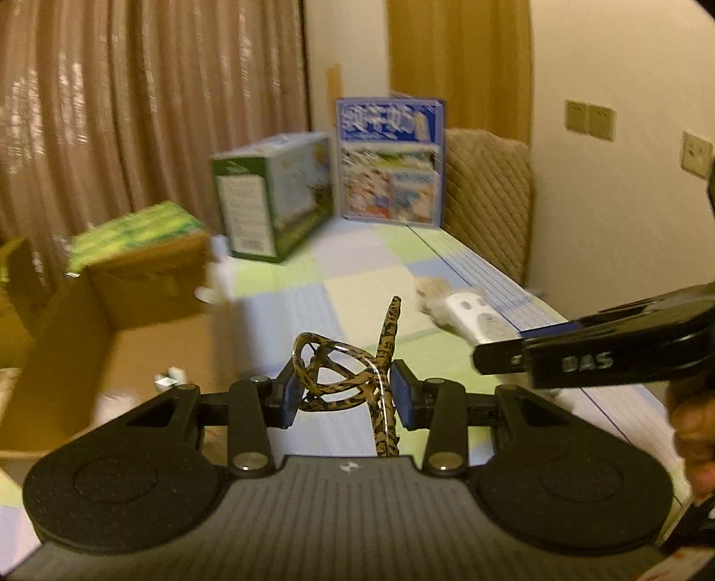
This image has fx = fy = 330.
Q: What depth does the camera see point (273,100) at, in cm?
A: 134.5 cm
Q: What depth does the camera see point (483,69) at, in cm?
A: 71.9 cm
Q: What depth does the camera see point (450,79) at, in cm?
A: 70.9 cm
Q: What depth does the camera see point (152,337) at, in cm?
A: 43.1 cm
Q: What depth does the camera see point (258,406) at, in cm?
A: 8.6 cm
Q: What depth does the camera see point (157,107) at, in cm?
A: 111.9 cm
